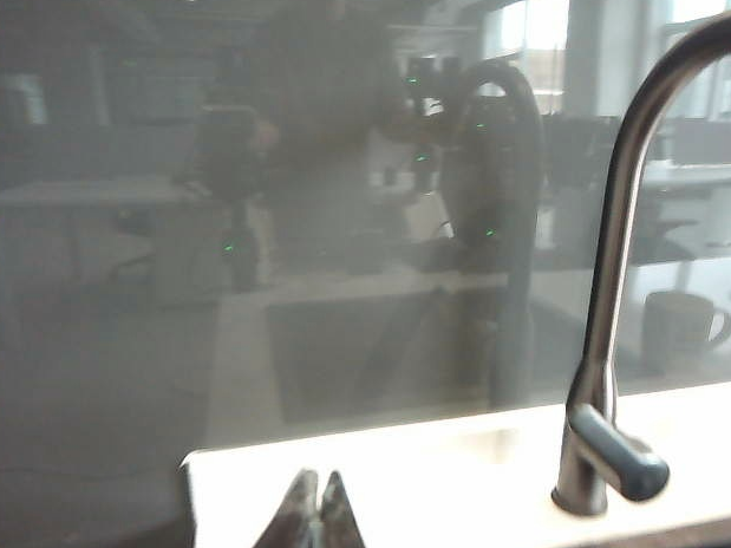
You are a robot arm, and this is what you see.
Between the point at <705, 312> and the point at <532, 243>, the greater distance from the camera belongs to the point at <705, 312>.
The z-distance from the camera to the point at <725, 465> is fifty-two centimetres.
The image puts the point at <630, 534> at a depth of forty-three centimetres.
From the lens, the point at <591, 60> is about forty-four centimetres away.
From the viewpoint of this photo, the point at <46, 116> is thirty-six centimetres away.
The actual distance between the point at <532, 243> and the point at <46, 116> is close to thirty-nine centimetres.
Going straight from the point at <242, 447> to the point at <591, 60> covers forty-four centimetres.
